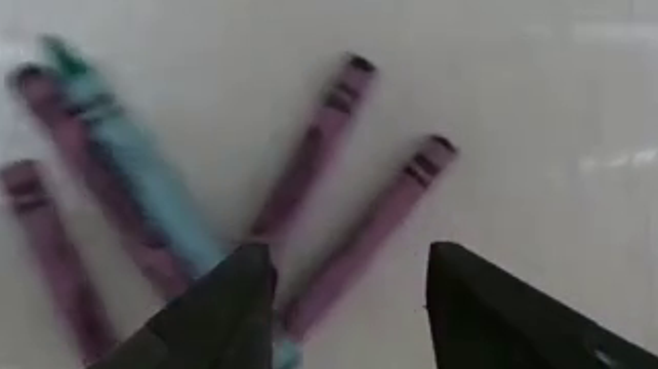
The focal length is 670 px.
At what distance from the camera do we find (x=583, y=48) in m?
0.189

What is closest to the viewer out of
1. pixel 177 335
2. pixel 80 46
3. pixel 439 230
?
pixel 177 335

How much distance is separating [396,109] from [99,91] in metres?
0.074

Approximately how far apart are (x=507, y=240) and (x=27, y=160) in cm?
12.4

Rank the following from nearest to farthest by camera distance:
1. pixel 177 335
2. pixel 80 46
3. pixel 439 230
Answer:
pixel 177 335 < pixel 80 46 < pixel 439 230

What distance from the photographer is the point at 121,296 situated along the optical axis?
0.153 meters

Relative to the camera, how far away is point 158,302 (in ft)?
0.512

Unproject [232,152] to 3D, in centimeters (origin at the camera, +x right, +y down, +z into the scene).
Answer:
(-2.4, -0.8, 16.1)

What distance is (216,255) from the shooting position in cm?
15.4

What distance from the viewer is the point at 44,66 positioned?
14.7cm

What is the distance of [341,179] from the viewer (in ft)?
0.554

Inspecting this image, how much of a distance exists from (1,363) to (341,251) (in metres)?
0.084

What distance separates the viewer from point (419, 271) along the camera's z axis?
176mm

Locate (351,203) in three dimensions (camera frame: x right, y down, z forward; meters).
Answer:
(0.005, 0.005, 0.170)

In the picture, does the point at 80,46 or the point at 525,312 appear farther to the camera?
the point at 80,46

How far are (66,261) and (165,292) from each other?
0.077 feet

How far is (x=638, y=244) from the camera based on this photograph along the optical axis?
0.195 m

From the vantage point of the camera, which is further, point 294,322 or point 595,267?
point 595,267

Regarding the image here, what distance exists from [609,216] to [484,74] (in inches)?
2.16

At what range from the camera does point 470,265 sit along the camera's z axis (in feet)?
0.315

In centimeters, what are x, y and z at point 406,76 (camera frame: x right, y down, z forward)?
(2.0, -2.8, 17.4)

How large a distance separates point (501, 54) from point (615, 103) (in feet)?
0.126

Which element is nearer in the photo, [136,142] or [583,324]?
[583,324]
